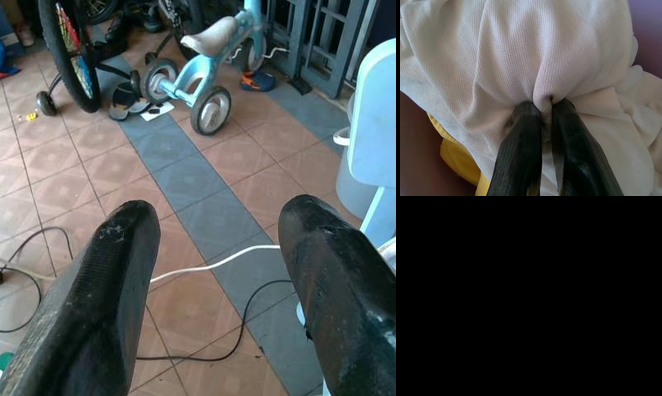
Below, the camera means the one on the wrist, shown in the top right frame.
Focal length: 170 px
> What's the distance from my viewpoint to point <565, 146> (inches)? Tell me briefly.
From the viewpoint of this photo, point <565, 146> is 2.4 inches away.
> Tell me how far it is between point <565, 26> and the white garment at <555, 53>. [inches] Tell me briefly.
The white garment at <555, 53> lies at a distance from point <565, 26> of about 0.6 inches.
> Report the depth value at the white garment at <555, 53>. [inches] Tell me briefly.
The white garment at <555, 53> has a depth from the camera of 2.9 inches.
> Which is nearer in depth, point <443, 109> or point <452, 163>? Tell me briefly.
Out of point <443, 109> and point <452, 163>, closest to the camera is point <443, 109>.
> How distant is point <452, 163> from point <619, 37> (inches)? Tell me briefly.
Straight-line distance, point <619, 37> to point <452, 163>: 6.7 inches.
> Please tell me the depth of point <565, 26> as seen from the camera. [inches] Tell me briefly.
In camera coordinates, point <565, 26> has a depth of 3.0 inches.
